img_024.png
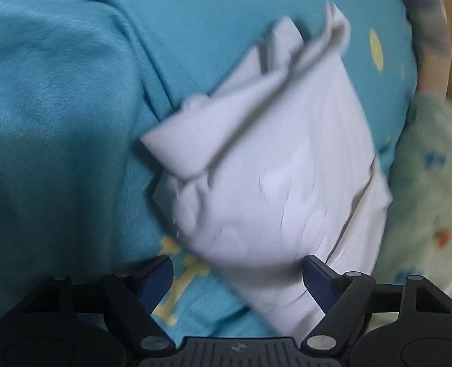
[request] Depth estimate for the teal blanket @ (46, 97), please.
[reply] 93 millimetres
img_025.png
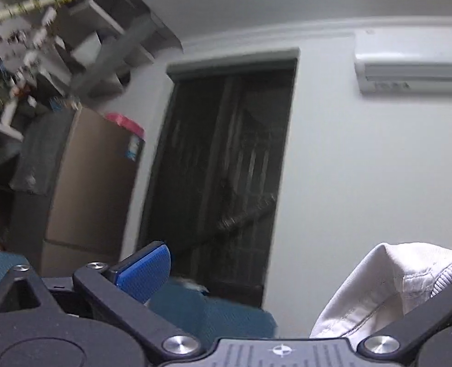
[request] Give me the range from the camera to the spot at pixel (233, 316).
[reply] 1460 millimetres
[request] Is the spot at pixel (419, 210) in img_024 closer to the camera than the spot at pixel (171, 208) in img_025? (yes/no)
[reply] yes
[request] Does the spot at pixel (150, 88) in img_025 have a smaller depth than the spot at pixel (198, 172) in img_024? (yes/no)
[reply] no
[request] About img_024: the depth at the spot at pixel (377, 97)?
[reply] 359 millimetres
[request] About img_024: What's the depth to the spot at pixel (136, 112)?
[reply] 119 millimetres
